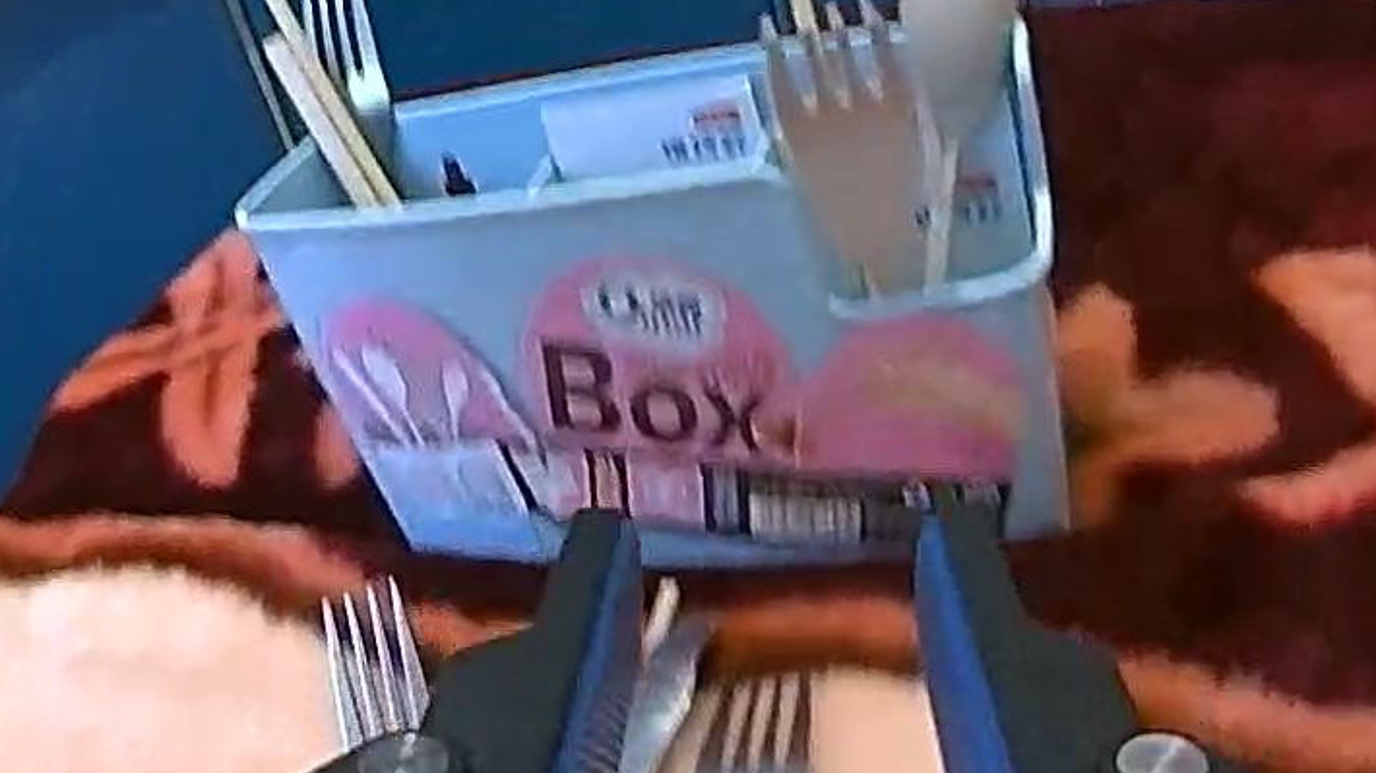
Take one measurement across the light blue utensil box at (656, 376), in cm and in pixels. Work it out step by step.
True size: about 12.6 cm
Edges: (632, 63), (672, 565)
Apparent size = sqrt((672 - 632)^2 + (565 - 63)^2) = 504 px
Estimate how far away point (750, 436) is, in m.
0.266
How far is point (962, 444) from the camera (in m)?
0.262
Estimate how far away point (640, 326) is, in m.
0.255
